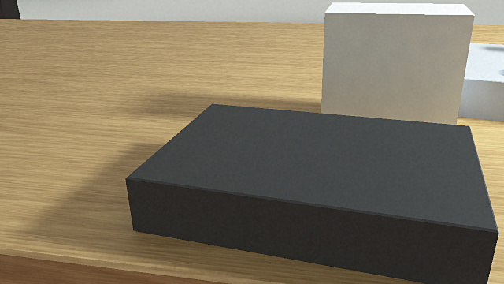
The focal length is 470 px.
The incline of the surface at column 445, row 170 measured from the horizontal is 0°.
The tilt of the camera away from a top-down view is 66°.
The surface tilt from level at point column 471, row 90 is 90°.
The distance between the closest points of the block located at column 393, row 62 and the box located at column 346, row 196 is 2.1 inches.
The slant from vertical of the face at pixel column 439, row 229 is 0°.
